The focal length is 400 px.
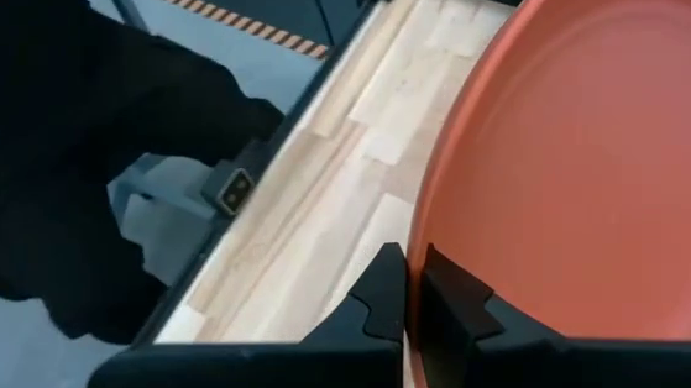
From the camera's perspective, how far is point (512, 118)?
0.352 feet

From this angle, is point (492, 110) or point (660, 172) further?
point (660, 172)

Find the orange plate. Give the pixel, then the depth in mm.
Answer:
[587, 152], 118 mm

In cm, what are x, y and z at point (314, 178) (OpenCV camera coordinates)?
(-3.6, -1.8, 47.1)

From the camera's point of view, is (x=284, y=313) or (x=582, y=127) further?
(x=284, y=313)

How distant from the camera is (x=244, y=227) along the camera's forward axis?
0.45m

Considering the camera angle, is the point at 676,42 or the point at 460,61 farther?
the point at 460,61

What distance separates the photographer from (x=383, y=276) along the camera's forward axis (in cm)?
8.2

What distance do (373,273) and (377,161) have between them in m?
0.39

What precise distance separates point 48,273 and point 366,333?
543 millimetres

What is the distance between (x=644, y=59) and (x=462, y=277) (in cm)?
9.3

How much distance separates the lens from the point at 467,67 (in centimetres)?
51.8

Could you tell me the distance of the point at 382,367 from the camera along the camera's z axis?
34 mm

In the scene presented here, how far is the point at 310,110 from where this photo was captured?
515mm

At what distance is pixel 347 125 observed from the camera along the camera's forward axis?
499 mm

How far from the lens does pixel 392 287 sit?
0.08 m

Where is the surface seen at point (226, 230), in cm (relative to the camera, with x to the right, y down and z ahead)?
(-13.2, 4.1, 45.4)

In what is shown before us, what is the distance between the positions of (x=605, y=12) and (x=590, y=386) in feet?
0.36
